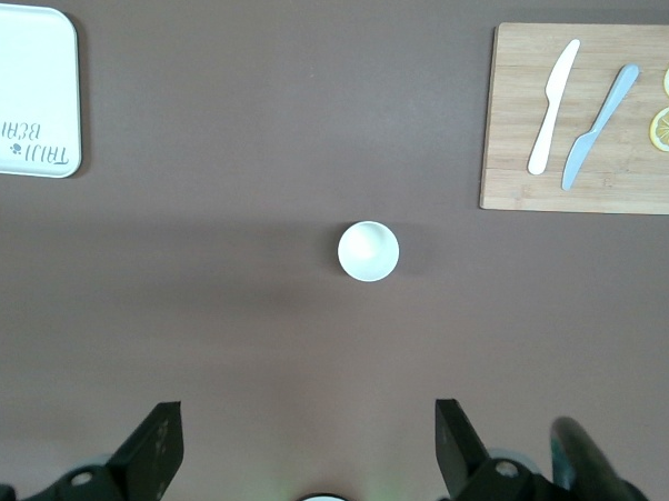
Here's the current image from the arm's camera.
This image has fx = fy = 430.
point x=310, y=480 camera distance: 69.5 centimetres
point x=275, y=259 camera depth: 62.6 centimetres
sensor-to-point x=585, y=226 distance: 60.0 centimetres
